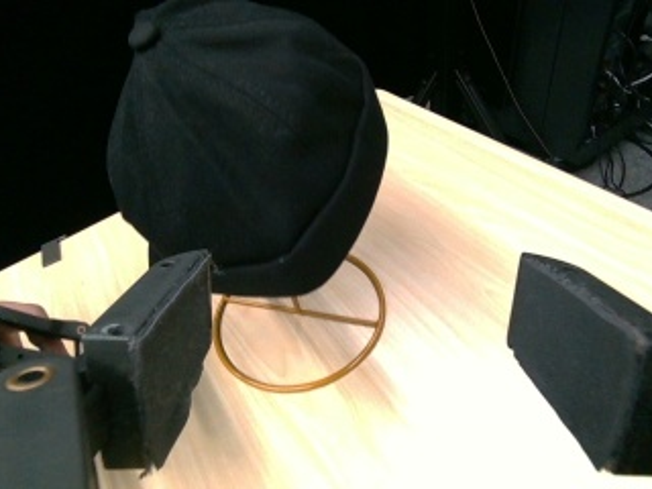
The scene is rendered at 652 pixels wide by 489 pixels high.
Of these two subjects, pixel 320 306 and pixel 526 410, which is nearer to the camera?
pixel 526 410

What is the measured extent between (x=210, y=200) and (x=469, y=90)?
145.1 cm

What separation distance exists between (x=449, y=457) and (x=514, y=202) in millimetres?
271

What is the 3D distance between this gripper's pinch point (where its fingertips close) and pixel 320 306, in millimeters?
301

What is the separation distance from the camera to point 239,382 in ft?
1.213

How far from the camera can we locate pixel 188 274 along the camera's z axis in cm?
8.3

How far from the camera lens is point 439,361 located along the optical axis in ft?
1.152

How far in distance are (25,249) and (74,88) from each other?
1.467ft

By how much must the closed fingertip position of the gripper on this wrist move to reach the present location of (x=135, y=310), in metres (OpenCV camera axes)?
(-0.037, 0.004, -0.043)

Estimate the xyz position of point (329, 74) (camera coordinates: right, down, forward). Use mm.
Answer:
(2, -88, 228)

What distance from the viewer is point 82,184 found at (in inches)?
44.12

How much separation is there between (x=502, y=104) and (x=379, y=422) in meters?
1.405

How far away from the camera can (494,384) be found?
0.330 metres

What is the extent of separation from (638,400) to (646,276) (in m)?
0.381

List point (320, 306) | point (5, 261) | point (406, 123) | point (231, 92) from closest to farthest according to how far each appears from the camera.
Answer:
point (231, 92) < point (320, 306) < point (406, 123) < point (5, 261)

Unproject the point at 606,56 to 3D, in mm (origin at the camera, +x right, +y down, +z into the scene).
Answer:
(815, -549, 1296)

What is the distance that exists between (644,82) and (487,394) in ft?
5.026

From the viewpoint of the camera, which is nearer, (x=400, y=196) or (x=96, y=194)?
(x=400, y=196)

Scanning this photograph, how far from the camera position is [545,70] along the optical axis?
1303mm

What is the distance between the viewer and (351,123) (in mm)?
235

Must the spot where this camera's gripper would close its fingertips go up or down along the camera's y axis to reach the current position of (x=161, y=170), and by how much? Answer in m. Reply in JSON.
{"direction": "up", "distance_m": 0.043}

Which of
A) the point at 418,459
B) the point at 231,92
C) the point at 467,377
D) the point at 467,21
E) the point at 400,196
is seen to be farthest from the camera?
the point at 467,21

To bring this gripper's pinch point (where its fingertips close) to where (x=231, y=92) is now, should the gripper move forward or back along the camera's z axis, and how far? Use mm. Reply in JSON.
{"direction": "forward", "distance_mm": 92}

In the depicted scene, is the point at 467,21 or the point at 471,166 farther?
the point at 467,21

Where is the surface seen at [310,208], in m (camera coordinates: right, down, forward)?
(-0.008, -0.018, 0.218)

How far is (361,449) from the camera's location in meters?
0.314

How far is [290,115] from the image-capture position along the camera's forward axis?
0.207 metres
